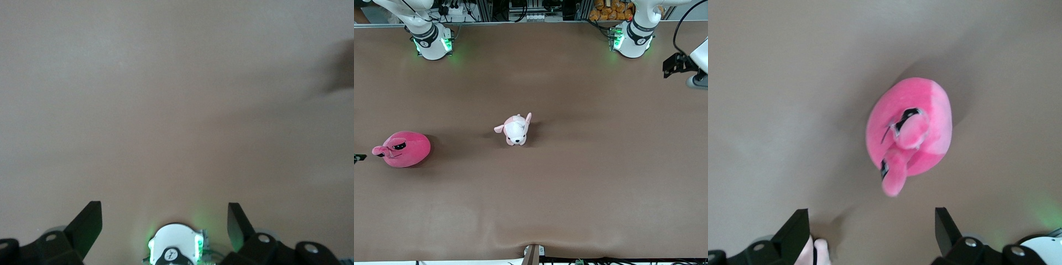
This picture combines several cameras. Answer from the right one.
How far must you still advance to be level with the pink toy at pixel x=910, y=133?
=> The pink toy at pixel x=910, y=133: 112 mm.
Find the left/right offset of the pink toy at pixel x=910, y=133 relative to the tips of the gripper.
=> 42 mm right, approximately.
